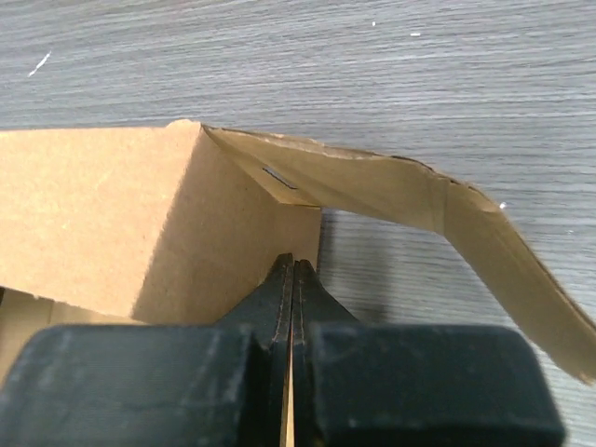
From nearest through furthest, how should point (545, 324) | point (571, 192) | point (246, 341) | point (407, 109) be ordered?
1. point (246, 341)
2. point (545, 324)
3. point (571, 192)
4. point (407, 109)

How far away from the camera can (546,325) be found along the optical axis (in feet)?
0.28

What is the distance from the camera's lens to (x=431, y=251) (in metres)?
0.16

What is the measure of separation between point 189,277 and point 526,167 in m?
0.14

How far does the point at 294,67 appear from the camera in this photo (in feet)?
0.63

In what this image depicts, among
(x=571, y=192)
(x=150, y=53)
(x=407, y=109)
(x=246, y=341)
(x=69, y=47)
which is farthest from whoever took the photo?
(x=69, y=47)

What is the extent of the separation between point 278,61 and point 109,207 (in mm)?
140

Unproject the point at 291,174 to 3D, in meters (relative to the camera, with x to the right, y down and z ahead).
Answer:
(-0.002, -0.014, 0.102)

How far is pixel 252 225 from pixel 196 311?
0.113ft

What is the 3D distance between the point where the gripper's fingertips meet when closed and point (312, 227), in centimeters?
2.3

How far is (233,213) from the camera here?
105 millimetres

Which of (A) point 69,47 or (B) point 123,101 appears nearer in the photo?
(B) point 123,101

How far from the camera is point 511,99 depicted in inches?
6.18

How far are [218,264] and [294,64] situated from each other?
0.13m

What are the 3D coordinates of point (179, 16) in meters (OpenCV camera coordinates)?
(-0.073, -0.126, 0.220)

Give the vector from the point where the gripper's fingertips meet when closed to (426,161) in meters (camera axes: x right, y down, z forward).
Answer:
(0.061, -0.046, 0.016)

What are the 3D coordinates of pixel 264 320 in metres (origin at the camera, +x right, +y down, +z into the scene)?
(-0.008, 0.022, 0.084)

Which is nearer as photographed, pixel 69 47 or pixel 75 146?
pixel 75 146

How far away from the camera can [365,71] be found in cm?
17.9

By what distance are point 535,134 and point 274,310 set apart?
136 millimetres

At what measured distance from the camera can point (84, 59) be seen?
0.24 m

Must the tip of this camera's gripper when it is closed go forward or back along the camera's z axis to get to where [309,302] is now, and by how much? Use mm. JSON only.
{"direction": "back", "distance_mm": 53}

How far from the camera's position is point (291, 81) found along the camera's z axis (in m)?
0.19

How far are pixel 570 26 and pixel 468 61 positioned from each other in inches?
1.58

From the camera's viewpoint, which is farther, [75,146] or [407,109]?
[407,109]

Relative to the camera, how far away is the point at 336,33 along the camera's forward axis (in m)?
0.19

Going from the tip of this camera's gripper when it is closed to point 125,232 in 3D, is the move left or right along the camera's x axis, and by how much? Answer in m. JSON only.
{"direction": "left", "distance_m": 0.037}
